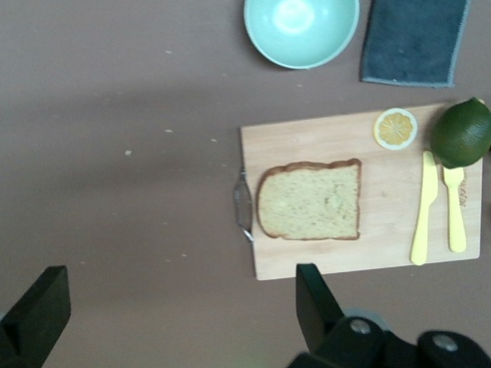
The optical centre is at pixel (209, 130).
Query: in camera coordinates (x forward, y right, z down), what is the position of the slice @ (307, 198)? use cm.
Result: [54.5, 14.0, 9.7]
